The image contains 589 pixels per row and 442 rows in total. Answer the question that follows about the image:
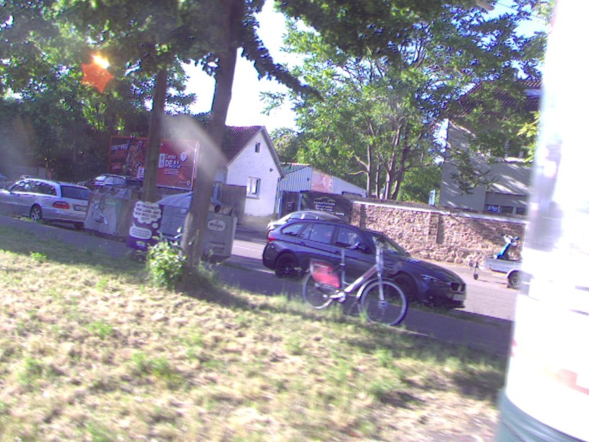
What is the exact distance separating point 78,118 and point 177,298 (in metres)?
29.1

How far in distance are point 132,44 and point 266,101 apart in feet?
66.5

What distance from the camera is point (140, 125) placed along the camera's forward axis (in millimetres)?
39395

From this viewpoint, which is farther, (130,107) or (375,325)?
(130,107)

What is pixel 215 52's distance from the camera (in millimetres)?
5875

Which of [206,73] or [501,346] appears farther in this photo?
[206,73]

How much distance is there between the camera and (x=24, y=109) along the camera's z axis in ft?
118

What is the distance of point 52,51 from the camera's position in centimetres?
827

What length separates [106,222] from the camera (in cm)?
1586

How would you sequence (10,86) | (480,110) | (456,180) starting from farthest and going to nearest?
(456,180)
(480,110)
(10,86)

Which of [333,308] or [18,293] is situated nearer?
[18,293]

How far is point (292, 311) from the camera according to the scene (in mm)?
7815

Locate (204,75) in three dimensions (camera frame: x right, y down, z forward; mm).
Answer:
(-1252, -1976, 8385)

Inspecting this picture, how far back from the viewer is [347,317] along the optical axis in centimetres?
803

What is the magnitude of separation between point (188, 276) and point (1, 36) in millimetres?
4532

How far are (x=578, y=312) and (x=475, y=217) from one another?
21755 millimetres

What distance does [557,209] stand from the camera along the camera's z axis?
294 cm

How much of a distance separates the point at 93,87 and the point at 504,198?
75.3 feet

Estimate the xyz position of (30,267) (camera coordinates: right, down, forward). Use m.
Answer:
(-3.84, 0.65, 8.86)

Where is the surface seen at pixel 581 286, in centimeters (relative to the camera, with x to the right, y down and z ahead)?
(137, 30, 274)

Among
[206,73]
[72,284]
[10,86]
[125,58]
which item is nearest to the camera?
[125,58]

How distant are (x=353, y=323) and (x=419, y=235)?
60.1 ft

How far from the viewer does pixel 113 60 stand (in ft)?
23.8
